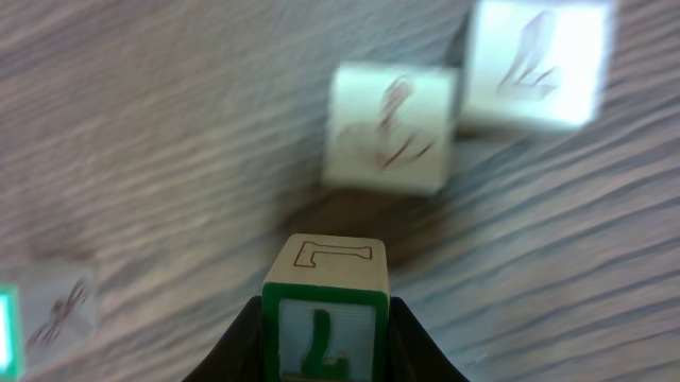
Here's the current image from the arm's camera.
[request] Roughly how far is the spot at pixel (x=164, y=255) from the spot at pixel (x=427, y=91) in the actual scene?
[reply] 11.1cm
[request] Kindly provide the distance between the spot at pixel (x=372, y=126) and the spot at pixel (x=77, y=257).
[reply] 13.0cm
[request] Depth of the spot at pixel (x=427, y=91) from the viewer?
[reply] 8.8cm
[request] What distance separates the spot at pixel (x=652, y=34) from the camera?
[reply] 10.4cm
[request] Quick check: how far is the spot at pixel (x=652, y=34) from the spot at pixel (x=446, y=278)?
[reply] 9.8cm
[request] Tell me the distance from the viewpoint to the spot at pixel (x=495, y=352).
[reply] 11.7cm
[request] what is distance of the spot at pixel (x=164, y=255) to the camera
[reply] 13.1cm
[request] Can you tell how far the spot at pixel (x=77, y=257) is from the camera?
[reply] 13.7cm
